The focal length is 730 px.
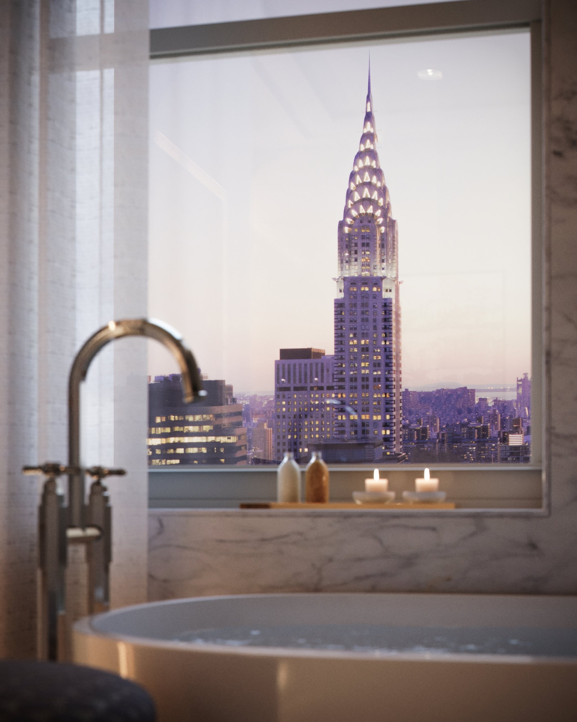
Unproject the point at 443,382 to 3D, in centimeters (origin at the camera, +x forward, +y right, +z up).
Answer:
(255, 54, -8)

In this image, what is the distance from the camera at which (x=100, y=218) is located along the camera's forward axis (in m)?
2.32

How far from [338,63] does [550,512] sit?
1712 mm

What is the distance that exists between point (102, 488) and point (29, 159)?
1.31 meters

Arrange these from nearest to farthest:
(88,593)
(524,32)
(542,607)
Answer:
(88,593)
(542,607)
(524,32)

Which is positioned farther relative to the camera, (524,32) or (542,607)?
(524,32)

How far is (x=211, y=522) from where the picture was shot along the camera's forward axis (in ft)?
7.66

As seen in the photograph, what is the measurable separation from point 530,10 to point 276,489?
6.08 ft

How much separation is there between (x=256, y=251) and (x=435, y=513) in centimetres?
113

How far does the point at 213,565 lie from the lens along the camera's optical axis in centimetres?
232

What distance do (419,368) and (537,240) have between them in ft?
1.92

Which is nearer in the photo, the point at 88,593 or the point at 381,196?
the point at 88,593

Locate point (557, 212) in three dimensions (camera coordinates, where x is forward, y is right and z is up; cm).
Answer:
(223, 82, 45)

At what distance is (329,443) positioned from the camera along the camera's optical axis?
2611mm

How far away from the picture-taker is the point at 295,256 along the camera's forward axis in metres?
2.69

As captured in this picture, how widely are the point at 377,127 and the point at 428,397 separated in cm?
99

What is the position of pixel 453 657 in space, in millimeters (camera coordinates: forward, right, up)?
(1428, 321, -579)

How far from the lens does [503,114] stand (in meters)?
2.54

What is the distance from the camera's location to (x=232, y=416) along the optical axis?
2658mm

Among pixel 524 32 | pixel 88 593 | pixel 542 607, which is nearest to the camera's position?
pixel 88 593

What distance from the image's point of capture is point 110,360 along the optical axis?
2266 mm

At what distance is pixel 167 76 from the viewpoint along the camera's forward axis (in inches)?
106

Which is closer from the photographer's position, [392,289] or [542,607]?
[542,607]
